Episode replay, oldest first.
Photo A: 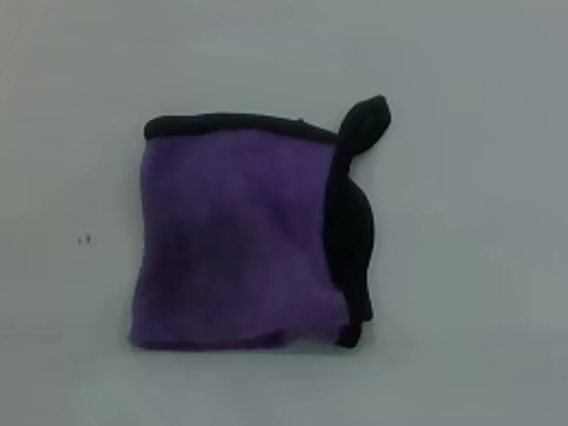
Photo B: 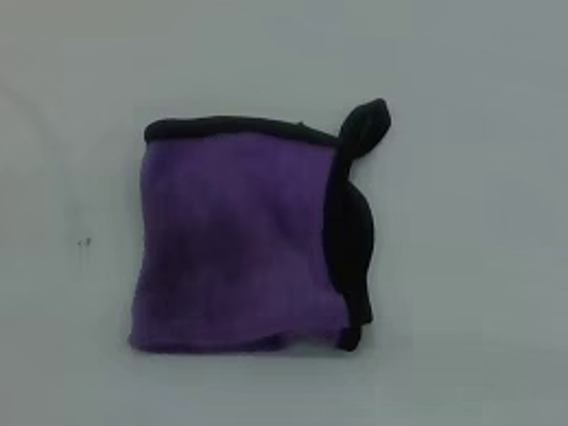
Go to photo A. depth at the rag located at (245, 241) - 58.4 centimeters
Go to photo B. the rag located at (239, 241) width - 10.4 centimeters
